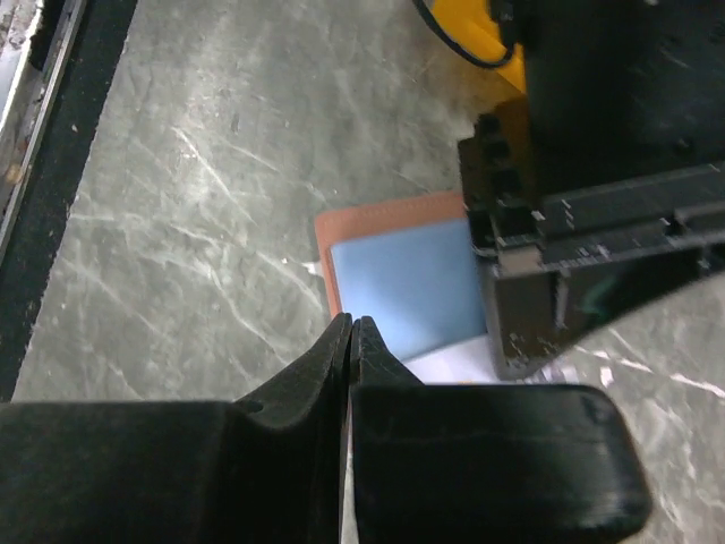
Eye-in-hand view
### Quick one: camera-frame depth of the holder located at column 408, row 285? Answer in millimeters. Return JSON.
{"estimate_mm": 197}

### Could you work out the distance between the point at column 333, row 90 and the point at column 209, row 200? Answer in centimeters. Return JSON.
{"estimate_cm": 7.4}

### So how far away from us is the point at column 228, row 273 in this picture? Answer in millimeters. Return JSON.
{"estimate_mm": 195}

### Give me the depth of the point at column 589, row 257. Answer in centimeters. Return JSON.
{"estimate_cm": 10.8}

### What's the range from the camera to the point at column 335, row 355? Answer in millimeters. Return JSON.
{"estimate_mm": 105}

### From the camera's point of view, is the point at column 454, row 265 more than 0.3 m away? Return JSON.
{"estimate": false}

